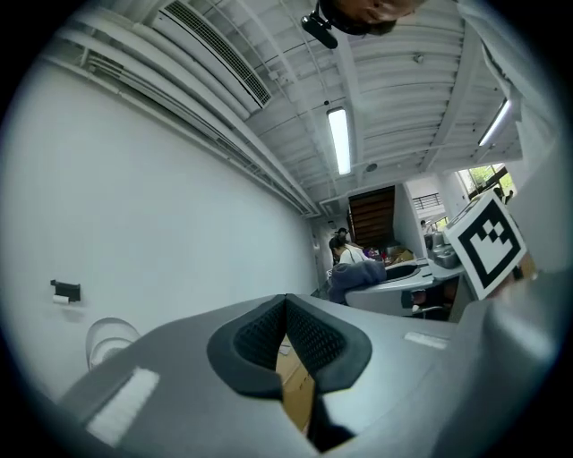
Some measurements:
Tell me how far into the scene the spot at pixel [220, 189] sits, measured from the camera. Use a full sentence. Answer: As far as I can tell, the spot at pixel [220, 189] is 1.4 m from the camera.
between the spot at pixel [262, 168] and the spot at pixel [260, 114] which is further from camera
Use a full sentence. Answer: Of the spot at pixel [262, 168] and the spot at pixel [260, 114], the camera is farther from the spot at pixel [262, 168].
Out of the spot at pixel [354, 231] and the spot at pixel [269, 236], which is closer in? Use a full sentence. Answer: Measured from the camera, the closer of the spot at pixel [354, 231] and the spot at pixel [269, 236] is the spot at pixel [269, 236].
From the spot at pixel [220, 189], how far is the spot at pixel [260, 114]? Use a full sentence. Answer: The direct distance between the spot at pixel [220, 189] and the spot at pixel [260, 114] works out to 1.0 m.
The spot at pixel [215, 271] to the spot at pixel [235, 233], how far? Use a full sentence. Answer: Measured in 3D, the distance from the spot at pixel [215, 271] to the spot at pixel [235, 233] is 0.5 m.
